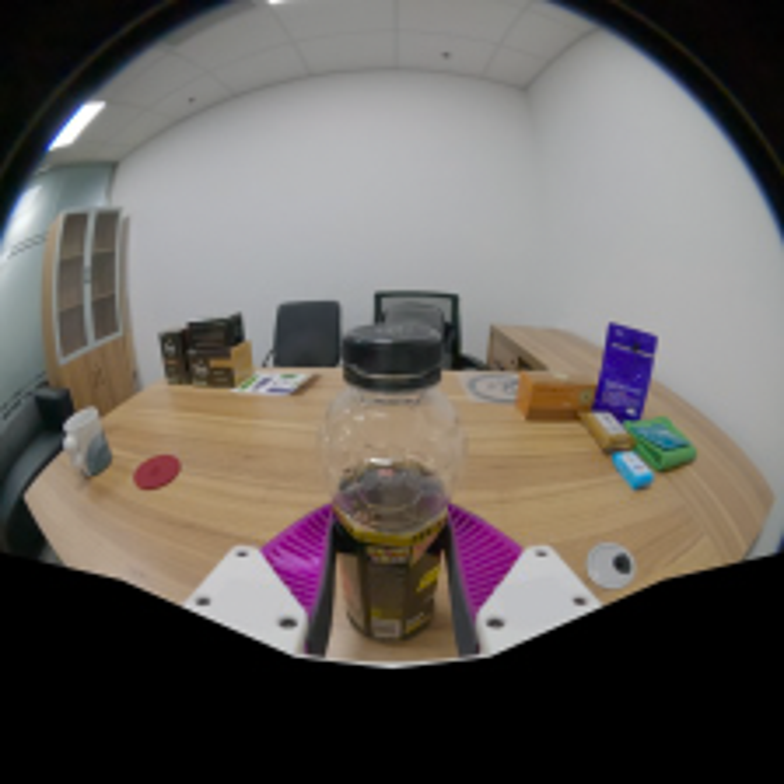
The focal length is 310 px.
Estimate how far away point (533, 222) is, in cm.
158.2
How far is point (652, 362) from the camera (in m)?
0.447
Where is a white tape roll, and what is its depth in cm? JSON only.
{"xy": [614, 561], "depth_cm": 21.8}
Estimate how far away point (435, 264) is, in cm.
171.8
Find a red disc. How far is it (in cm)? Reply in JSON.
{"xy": [155, 467], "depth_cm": 35.5}
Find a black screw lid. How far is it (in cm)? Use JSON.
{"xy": [390, 355], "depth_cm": 9.4}
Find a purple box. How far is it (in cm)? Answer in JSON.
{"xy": [628, 362], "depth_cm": 47.6}
